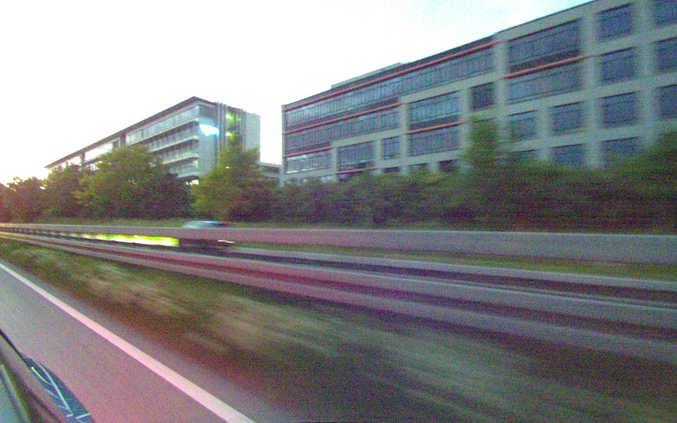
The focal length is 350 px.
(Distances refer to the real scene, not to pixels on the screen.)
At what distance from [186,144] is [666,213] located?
70684mm

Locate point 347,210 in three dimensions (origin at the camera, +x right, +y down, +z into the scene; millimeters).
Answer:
(1325, 69, 32151)

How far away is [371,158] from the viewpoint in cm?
4230

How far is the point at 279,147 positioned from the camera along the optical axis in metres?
52.7

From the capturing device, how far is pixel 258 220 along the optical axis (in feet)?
130

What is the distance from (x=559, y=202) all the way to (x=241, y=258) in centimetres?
2085

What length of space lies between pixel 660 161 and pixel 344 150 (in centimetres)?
3195

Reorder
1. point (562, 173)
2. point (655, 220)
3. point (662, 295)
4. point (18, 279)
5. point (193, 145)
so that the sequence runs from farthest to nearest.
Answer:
point (193, 145) → point (562, 173) → point (655, 220) → point (18, 279) → point (662, 295)

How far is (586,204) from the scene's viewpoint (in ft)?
64.9

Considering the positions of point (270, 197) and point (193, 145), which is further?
point (193, 145)

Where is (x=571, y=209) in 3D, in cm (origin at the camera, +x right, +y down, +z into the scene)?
(1397, -3, 2063)

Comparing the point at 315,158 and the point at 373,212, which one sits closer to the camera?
the point at 373,212

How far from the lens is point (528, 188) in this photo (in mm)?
23190

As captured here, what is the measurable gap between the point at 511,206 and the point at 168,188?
151ft

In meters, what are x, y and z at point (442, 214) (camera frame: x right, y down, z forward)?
(8.01, 0.33, 25.86)

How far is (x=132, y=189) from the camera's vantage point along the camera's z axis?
177 feet

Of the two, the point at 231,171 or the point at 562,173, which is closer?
the point at 562,173

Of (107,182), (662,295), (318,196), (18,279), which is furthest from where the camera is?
(107,182)

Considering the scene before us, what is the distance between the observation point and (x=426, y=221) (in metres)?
26.9

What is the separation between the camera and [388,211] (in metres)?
29.1

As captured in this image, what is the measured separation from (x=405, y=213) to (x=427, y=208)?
1.78m

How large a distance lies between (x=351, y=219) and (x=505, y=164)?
551 inches

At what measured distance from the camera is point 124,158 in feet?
185
